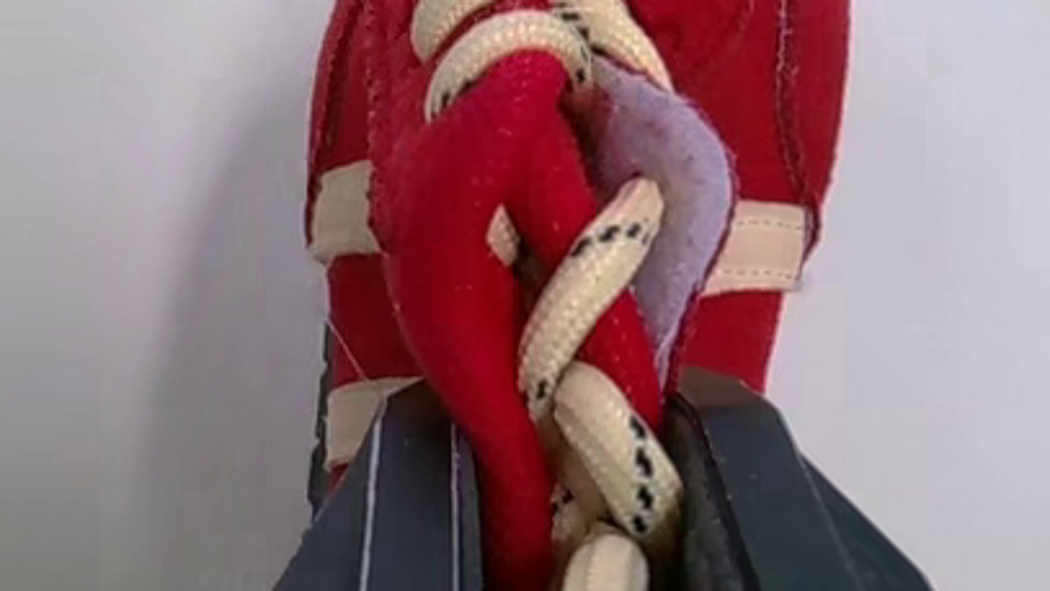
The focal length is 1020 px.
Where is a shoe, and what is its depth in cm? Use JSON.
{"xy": [576, 107], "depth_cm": 8.3}
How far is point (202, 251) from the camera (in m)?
0.179
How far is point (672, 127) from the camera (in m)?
0.078
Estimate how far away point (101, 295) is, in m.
0.171
